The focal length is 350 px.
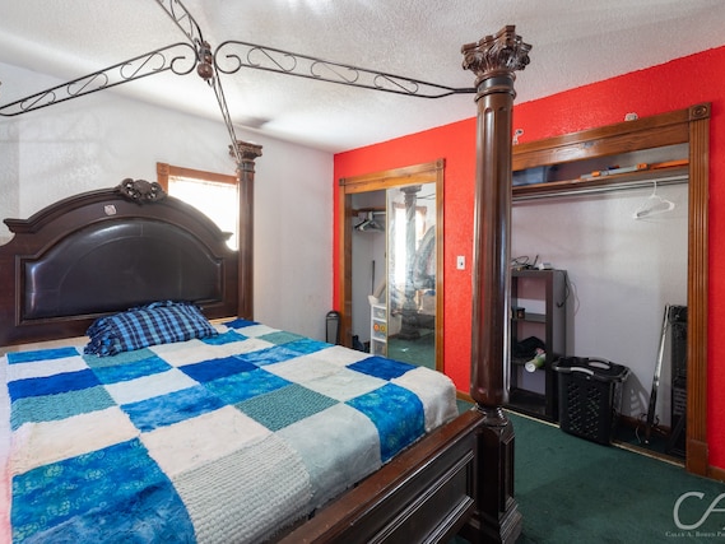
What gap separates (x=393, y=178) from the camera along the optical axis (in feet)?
12.1

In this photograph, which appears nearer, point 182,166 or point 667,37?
point 667,37

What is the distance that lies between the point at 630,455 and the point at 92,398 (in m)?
3.09

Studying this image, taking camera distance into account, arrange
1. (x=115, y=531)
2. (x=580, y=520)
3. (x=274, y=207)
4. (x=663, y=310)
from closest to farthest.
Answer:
(x=115, y=531) < (x=580, y=520) < (x=663, y=310) < (x=274, y=207)

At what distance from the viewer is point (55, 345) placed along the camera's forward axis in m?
2.21

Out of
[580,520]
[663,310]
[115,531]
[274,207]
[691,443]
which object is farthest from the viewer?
[274,207]

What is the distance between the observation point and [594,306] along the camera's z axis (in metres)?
3.00

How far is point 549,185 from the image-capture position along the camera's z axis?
275 centimetres

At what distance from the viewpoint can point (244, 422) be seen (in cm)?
119

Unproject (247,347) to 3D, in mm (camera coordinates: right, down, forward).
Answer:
(-714, 466, 2155)

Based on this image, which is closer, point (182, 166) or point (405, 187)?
point (182, 166)

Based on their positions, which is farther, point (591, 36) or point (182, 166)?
point (182, 166)

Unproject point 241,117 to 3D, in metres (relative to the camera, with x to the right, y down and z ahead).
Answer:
(-1.09, -1.38, 3.11)

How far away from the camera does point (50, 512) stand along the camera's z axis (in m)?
0.75

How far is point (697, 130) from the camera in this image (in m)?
2.09

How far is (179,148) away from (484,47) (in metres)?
2.63

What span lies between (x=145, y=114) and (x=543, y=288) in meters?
3.71

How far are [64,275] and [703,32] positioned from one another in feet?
13.2

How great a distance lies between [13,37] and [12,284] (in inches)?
56.0

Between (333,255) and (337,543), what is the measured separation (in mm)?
3571

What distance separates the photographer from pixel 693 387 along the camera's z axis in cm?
212

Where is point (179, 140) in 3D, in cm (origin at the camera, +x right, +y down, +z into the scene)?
(-159, -114, 299)

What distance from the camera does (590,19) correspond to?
1.83m
